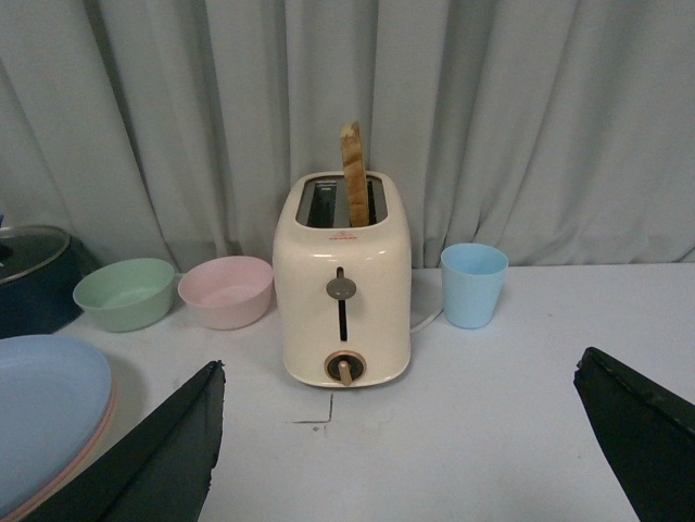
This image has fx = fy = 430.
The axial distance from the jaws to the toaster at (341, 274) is 23 cm.
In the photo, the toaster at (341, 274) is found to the left of the gripper.
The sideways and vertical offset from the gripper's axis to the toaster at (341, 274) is 1 cm left and 12 cm down.
